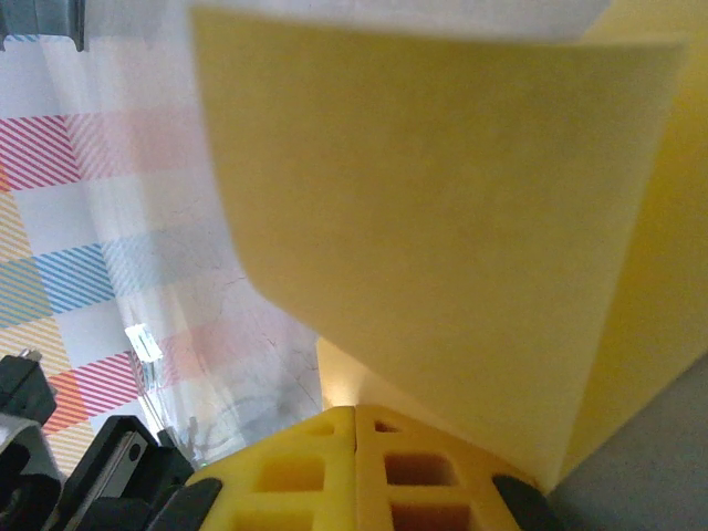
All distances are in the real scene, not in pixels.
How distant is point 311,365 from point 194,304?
11.2 centimetres

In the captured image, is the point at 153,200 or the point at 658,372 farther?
the point at 153,200

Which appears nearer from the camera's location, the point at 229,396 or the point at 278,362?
the point at 278,362

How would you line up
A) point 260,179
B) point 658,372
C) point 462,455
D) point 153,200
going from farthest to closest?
point 153,200 > point 260,179 > point 462,455 > point 658,372

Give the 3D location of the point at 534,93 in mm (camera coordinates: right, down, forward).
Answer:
(21, -20, 48)

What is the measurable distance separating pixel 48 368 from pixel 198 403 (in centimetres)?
47.3

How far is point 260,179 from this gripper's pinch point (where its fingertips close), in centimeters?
6.6

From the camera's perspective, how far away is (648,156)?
0.041 metres

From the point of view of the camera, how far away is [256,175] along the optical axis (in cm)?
11.4

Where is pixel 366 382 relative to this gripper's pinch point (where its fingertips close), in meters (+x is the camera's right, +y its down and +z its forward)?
(0.002, -0.010, 0.003)

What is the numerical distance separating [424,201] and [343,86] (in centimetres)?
2.6

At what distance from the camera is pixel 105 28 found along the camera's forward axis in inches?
8.28

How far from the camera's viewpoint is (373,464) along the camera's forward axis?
6.7cm

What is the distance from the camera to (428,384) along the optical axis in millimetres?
78

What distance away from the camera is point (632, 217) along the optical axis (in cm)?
4.4

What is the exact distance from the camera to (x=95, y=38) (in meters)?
0.234

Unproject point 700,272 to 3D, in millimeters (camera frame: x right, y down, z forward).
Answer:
(33, 1, 40)

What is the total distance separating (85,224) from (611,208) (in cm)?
68.1

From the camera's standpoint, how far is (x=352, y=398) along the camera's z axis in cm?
10.3

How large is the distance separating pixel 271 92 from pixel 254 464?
7.5 centimetres

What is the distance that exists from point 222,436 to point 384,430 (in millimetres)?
187

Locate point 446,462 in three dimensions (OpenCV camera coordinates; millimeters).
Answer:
(16, 32, 70)

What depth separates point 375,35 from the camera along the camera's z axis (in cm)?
6.6

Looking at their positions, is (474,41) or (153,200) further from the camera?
(153,200)

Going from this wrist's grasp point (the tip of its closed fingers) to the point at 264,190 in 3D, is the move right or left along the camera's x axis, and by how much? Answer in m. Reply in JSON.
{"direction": "left", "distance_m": 0.023}

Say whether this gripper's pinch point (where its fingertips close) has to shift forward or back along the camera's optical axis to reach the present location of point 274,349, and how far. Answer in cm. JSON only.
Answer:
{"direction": "forward", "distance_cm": 4.4}

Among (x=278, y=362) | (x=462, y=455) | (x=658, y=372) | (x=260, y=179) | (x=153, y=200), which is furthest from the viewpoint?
(x=153, y=200)
